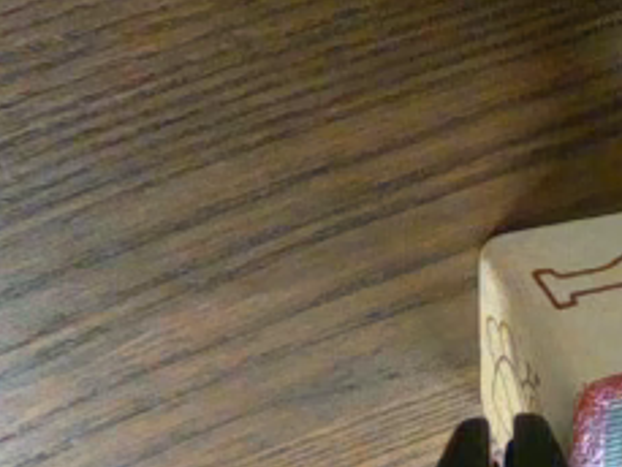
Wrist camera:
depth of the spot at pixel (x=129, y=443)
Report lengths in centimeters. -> 11.9 cm.
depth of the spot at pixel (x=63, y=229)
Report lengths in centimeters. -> 10.4 cm.
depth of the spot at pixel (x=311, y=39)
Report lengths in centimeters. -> 9.7 cm.
